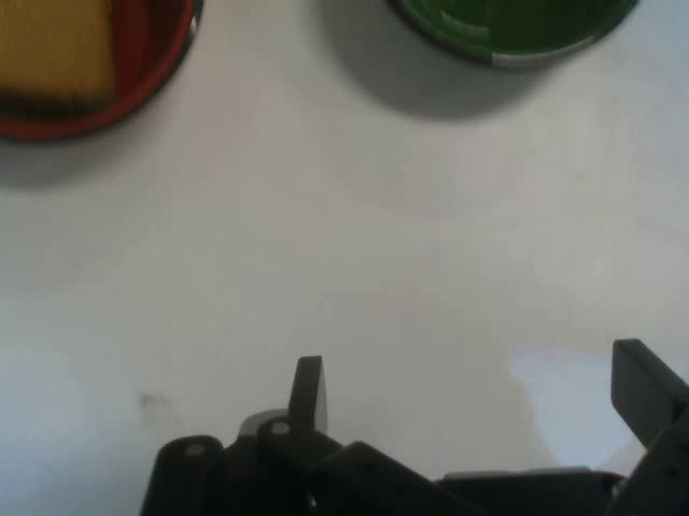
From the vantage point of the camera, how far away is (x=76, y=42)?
0.320 metres

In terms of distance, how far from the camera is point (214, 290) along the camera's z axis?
362 mm

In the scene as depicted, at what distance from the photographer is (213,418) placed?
1.185 ft

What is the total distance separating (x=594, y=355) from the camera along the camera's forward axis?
1.247ft

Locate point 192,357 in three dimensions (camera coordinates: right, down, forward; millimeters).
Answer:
(-84, 56, 361)

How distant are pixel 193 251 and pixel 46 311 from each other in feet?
0.274

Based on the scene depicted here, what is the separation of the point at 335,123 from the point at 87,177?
5.47 inches

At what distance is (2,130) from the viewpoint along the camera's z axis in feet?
0.966

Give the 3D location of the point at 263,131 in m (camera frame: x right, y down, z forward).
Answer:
(-0.046, -0.071, 0.365)

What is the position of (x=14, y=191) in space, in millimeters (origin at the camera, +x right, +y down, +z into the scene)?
(-178, -35, 354)

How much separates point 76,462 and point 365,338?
170mm

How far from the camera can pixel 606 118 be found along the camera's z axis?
38.2 cm

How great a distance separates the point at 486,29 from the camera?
37.2 cm

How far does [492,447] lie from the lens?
1.228ft

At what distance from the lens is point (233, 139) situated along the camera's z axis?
0.364 m

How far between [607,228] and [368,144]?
14.8 centimetres

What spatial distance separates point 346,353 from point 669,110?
0.237 metres

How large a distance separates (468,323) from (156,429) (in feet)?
0.603
